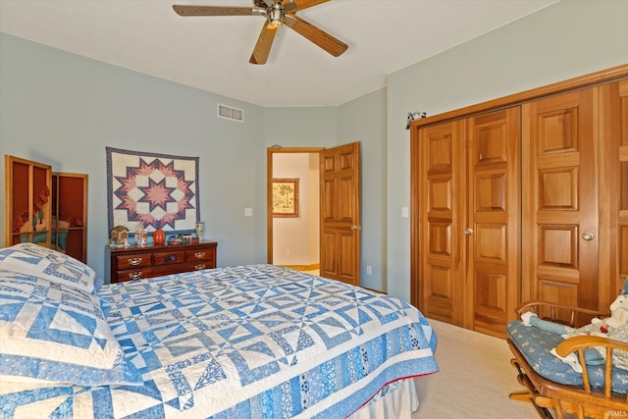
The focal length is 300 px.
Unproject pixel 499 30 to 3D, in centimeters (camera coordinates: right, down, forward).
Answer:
(161, -155, 264)

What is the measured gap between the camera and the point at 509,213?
2592mm

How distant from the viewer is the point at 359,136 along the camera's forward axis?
4.33 metres

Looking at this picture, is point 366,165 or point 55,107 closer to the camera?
point 55,107

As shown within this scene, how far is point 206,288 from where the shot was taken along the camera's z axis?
1912 millimetres

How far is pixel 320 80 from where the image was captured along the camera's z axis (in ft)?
12.3

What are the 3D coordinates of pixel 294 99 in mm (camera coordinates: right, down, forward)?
(-276, -1582, 4379)

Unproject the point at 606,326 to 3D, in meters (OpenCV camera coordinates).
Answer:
(1.58, 0.63, 1.64)

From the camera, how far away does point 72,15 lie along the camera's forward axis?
2.46 m

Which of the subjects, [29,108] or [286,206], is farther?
[286,206]

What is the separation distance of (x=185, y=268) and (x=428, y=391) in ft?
8.70

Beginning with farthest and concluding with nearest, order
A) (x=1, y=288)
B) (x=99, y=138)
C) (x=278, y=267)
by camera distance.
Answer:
(x=99, y=138) > (x=278, y=267) > (x=1, y=288)

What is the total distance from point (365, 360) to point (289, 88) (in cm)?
350

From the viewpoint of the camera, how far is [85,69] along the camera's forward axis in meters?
3.14

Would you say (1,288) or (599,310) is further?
(599,310)

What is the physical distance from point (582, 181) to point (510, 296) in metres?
1.06

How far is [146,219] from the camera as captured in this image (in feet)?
11.6

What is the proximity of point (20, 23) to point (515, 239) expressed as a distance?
456 centimetres

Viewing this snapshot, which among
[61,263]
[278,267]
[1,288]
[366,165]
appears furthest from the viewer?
[366,165]

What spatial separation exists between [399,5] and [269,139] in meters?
2.75

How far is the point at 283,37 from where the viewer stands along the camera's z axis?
278 cm

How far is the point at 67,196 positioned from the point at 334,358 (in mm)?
3148

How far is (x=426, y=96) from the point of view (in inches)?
125
